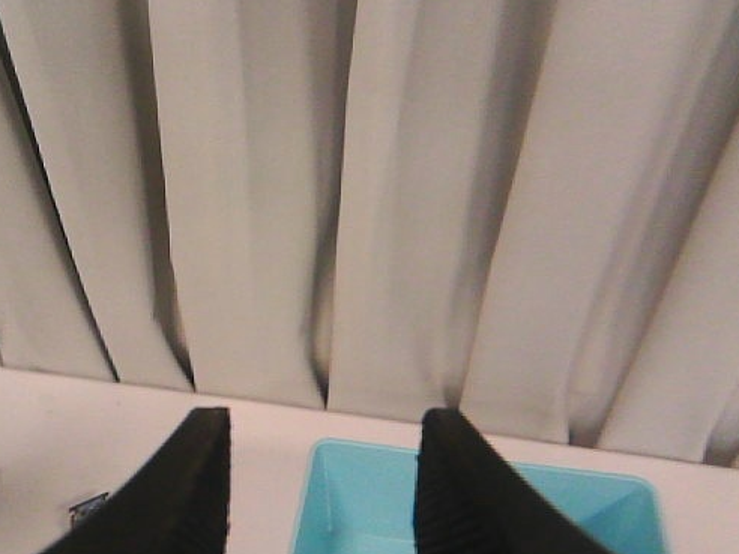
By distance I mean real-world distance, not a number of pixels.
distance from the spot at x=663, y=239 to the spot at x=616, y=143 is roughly 4.2 inches
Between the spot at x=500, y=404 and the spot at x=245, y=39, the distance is 14.4 inches.
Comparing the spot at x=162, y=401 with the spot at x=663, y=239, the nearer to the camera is the spot at x=663, y=239.
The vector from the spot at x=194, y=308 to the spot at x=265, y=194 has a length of 5.6 inches.
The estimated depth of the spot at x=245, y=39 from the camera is 17.2 inches.
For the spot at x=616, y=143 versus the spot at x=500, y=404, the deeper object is the spot at x=500, y=404.
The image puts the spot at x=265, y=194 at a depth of 20.1 inches.
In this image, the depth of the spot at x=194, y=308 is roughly 23.7 inches.
